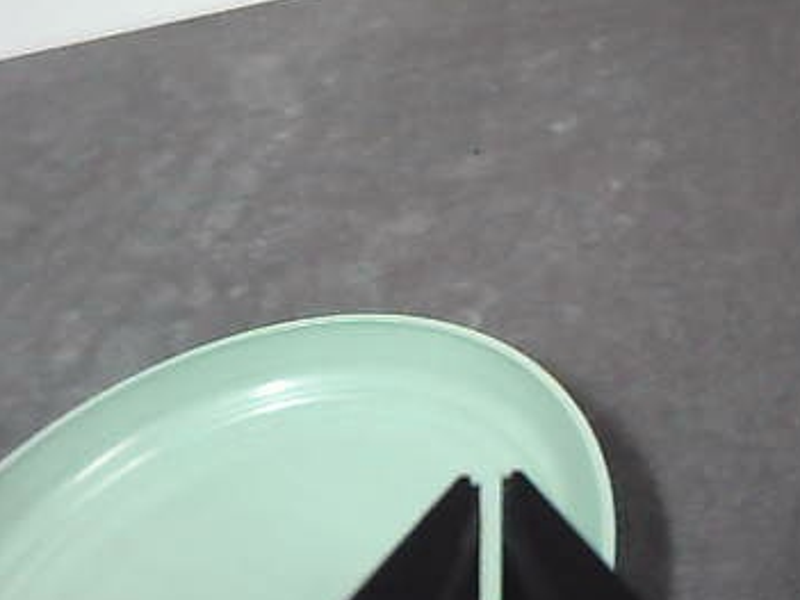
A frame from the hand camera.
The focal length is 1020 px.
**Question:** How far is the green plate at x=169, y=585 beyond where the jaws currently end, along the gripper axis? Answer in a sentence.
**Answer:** Only counting the approach direction, the green plate at x=169, y=585 is forward of the fingertip plane by 5.1 inches.

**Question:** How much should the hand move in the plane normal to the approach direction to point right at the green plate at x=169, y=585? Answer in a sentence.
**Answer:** In the end effector's frame, pointing the fingers straight at the green plate at x=169, y=585 calls for a shift of 3.5 inches to the left and 4.5 inches down.

